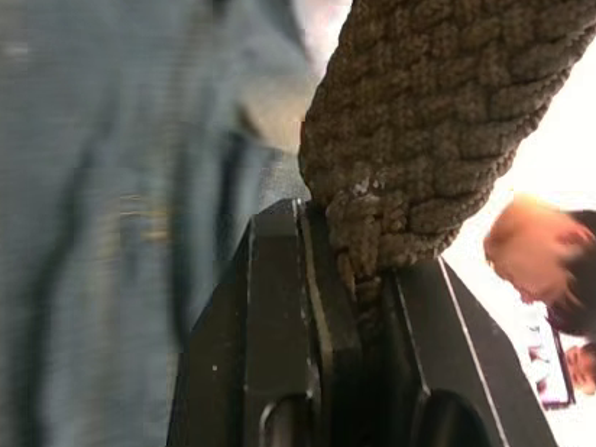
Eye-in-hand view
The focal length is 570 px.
[request] depth from camera for the braid @ [479, 32]
[reply] 6 centimeters.
[request] depth from camera for pixel [353, 313]
[reply] 7 centimeters.
[request] depth from camera for pixel [531, 77]
[reply] 6 centimeters.
[request] depth from camera for pixel [190, 290]
[reply] 21 centimeters.
